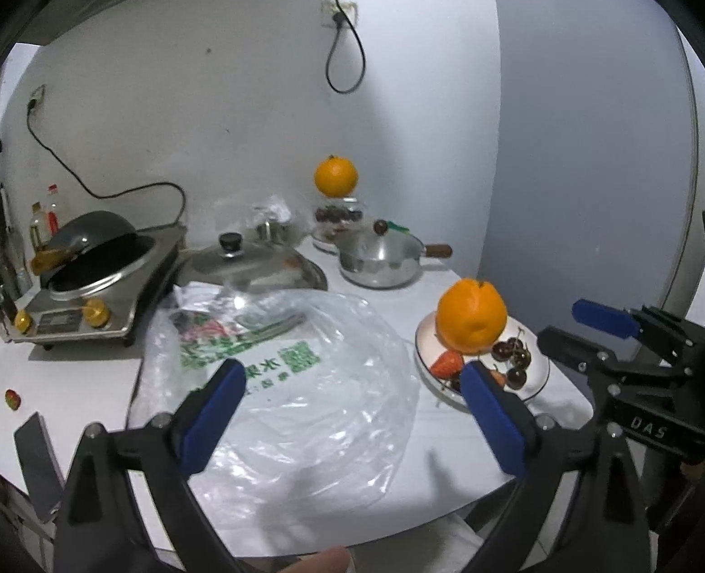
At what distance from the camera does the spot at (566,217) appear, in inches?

16.1 in.

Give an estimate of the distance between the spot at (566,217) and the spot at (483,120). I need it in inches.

About 19.8 in.

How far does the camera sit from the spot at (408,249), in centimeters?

53.3 cm from the camera.

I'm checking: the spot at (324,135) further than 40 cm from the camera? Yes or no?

yes

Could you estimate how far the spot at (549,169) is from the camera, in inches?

Depth: 16.5 in.

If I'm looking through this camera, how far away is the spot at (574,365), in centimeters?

I'd estimate 11.6 cm.

